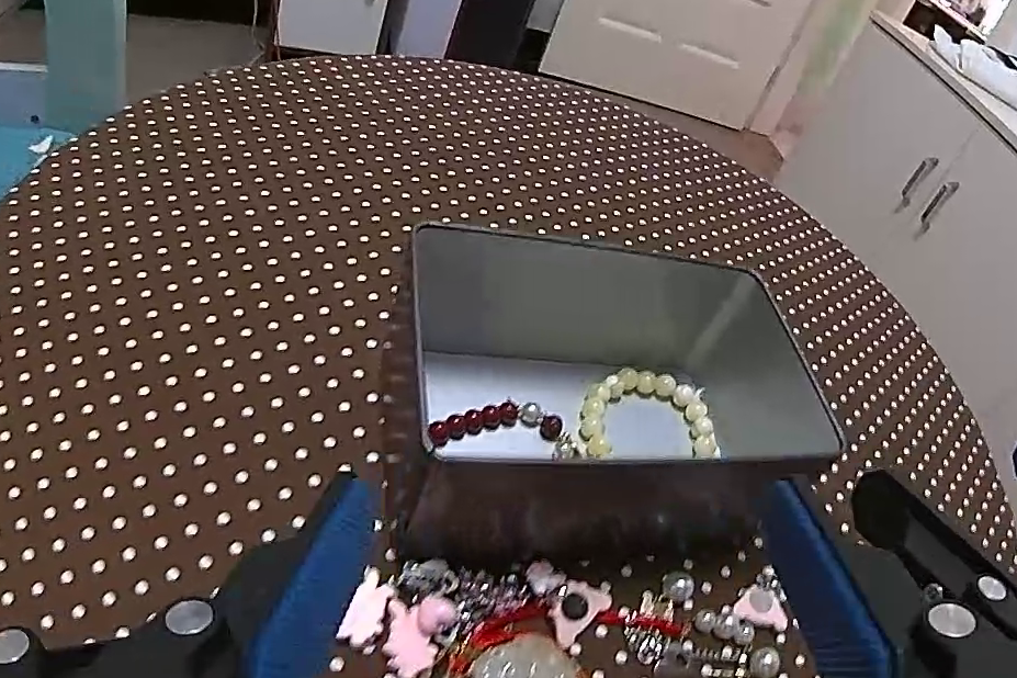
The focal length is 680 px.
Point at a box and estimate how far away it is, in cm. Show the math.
Location: (511, 318)
Endpoints: (599, 553), (633, 252)
Size in pixels = √((633 - 599)² + (553 - 252)²) = 303 px
Physical size ≈ 11.4 cm
Depth = focal length · physical size / size in pixels = 680 · 11.4 / 303 = 25.6 cm
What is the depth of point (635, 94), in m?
2.35
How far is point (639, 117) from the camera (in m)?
0.51
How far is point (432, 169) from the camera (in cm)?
37.3
